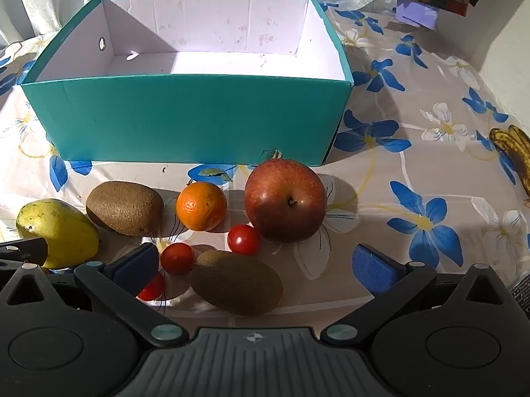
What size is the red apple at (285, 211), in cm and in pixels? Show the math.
Physical size ≈ 6.4 cm
Edge pixels: (285, 159), (285, 242)
Apparent size = 242 - 159 = 83 px
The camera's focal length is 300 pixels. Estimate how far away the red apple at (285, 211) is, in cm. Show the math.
Depth = focal length · physical size / apparent size = 300 · 6.4 / 83 = 23.1 cm
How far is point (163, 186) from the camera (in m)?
0.275
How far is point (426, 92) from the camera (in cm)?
40.3
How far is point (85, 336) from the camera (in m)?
0.048
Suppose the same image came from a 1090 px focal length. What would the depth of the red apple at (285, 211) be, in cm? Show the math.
Depth = focal length · physical size / apparent size = 1090 · 6.4 / 83 = 84.0 cm
